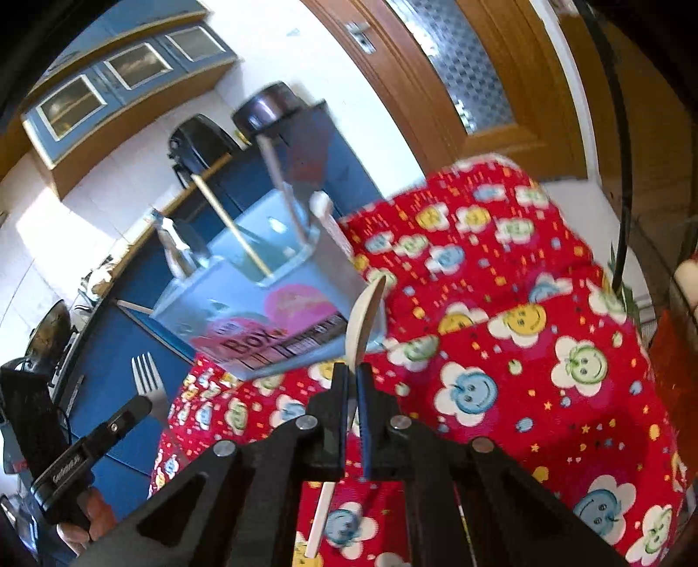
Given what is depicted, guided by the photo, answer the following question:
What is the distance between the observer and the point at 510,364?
0.447ft

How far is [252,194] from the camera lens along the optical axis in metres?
0.819

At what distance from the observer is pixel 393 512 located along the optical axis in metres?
0.121

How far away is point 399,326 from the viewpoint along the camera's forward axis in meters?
0.227

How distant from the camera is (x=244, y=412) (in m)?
0.242

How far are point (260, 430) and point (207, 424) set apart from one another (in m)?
0.104

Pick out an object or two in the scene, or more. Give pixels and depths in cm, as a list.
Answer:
- fork [148, 380]: 17.1 cm
- spoon [364, 314]: 12.6 cm

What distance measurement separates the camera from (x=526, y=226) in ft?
0.650

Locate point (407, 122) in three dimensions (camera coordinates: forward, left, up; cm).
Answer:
(102.4, -26.9, 84.4)

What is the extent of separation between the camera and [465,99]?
0.831 metres

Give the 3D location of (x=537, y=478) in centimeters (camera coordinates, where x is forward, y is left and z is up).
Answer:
(8.6, -9.3, -8.7)

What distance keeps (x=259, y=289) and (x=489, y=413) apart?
0.556ft

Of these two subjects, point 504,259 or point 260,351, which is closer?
point 504,259

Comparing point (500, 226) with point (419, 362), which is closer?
point (419, 362)

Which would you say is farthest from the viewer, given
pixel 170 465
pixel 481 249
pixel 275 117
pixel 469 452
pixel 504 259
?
pixel 275 117

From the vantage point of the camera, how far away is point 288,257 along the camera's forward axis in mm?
236

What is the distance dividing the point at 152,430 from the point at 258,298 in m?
0.667

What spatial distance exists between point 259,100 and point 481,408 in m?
1.302
